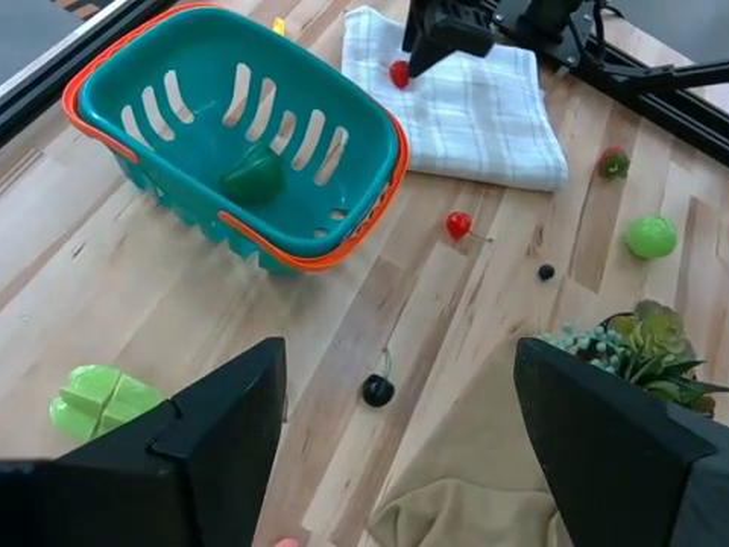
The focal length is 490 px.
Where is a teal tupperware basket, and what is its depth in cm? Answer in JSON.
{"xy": [155, 93], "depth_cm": 40.8}
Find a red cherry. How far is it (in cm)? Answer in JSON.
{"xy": [398, 69], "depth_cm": 53.3}
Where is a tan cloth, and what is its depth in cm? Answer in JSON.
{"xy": [470, 499], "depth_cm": 38.1}
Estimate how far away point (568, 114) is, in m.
0.625
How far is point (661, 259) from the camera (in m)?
0.561
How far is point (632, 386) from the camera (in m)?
0.082
